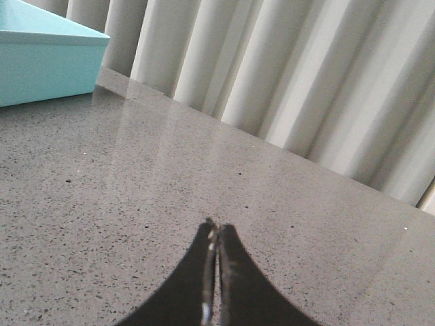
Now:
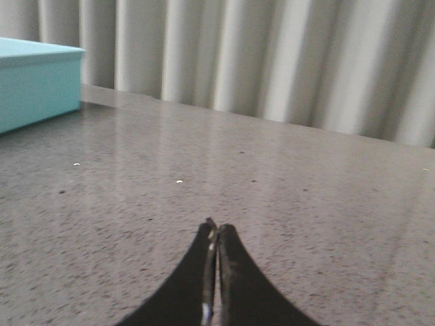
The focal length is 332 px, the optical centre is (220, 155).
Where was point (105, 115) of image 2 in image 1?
[116, 105]
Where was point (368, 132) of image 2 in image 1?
[360, 178]
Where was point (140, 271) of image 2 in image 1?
[131, 278]
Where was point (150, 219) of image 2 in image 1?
[146, 227]
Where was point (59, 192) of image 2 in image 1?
[65, 180]
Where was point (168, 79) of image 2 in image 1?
[184, 81]
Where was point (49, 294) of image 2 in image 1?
[47, 284]
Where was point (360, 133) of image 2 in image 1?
[353, 177]
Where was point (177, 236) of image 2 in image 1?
[169, 250]
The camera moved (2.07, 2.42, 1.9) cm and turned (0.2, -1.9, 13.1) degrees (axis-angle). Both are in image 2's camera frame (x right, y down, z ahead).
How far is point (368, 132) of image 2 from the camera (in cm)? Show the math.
In image 1: (360, 178)
Lens distortion: small
Corrected for the turn = (360, 178) rotated by (-0.2, 1.9, -13.1) degrees = (375, 145)
Shift in y = 145 - 132 = 13 px
Pixels from centre = 145 - 155 = -10 px
Depth = (focal length * move down - pixels from centre * move ahead) / shift = (332 * 2.42 - (-10) * 1.9) / 13 = (803.44 - (-19)) / 13 = 822.44 / 13 = 63.3 cm
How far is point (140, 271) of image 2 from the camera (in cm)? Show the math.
In image 1: (131, 278)
Lens distortion: small
Corrected for the turn = (131, 278) rotated by (-0.2, 1.9, -13.1) degrees = (173, 294)
Shift in x = 173 - 140 = 33 px
Pixels from centre = 173 - 220 = -47 px
Depth = (focal length * move right - pixels from centre * move ahead) / shift = (332 * 2.07 - (-47) * 1.9) / 33 = (687.24 - (-89.3)) / 33 = 776.54 / 33 = 23.5 cm
